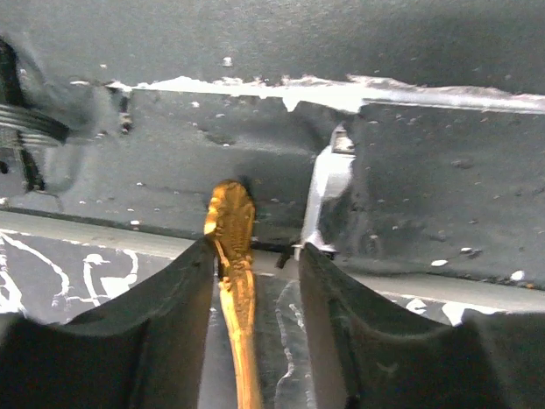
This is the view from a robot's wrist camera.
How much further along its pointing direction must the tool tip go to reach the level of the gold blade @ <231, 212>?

0.6 cm

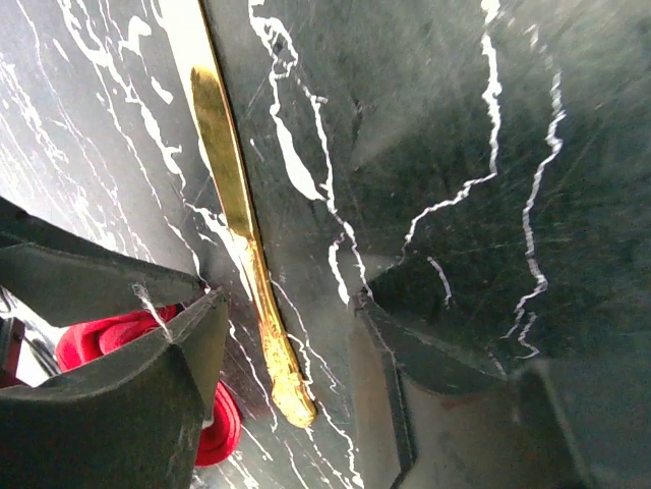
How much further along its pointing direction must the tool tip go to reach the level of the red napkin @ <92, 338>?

5.6 cm

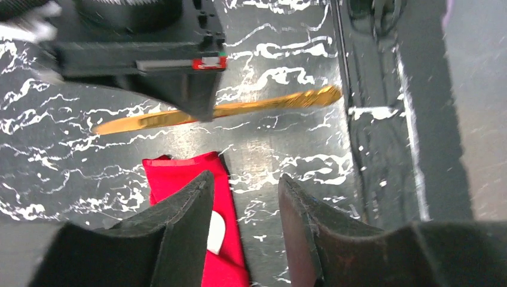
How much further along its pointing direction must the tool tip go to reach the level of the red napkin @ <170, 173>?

11.3 cm

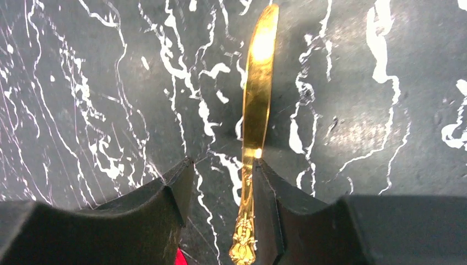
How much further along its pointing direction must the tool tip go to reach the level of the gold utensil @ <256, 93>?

5.4 cm

